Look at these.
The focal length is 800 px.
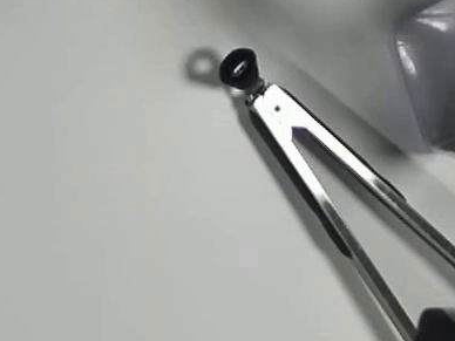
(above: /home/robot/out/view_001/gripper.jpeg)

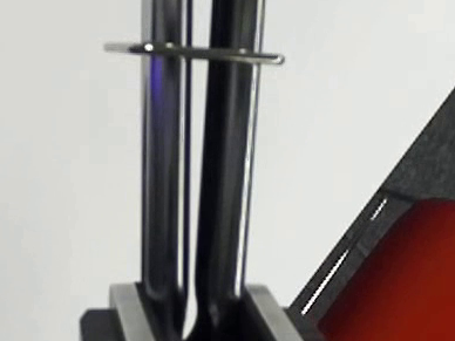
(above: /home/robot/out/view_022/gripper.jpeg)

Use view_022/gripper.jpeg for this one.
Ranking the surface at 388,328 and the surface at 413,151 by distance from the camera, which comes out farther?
The surface at 413,151.

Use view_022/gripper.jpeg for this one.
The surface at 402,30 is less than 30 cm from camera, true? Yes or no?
No.

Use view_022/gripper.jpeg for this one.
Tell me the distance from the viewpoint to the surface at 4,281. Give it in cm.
~44.0 cm.

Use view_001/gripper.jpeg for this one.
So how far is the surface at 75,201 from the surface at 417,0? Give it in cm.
~25.2 cm.

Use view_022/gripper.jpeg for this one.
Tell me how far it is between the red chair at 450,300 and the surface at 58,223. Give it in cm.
~82.4 cm.

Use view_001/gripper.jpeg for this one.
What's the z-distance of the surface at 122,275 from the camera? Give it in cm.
~53.2 cm.

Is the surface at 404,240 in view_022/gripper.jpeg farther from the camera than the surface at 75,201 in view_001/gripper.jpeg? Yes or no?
Yes.

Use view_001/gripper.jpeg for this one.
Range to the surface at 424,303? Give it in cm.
~61.0 cm.

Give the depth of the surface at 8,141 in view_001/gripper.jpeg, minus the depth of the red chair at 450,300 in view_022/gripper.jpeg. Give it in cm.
-67.5 cm.

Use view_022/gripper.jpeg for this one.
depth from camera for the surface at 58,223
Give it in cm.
~45.4 cm.

